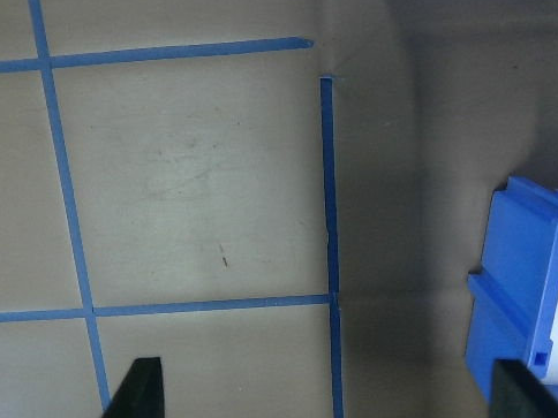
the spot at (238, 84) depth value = 46 centimeters
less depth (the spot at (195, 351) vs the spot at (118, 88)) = The spot at (118, 88)
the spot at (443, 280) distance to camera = 51 centimeters
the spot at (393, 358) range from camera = 53 centimeters
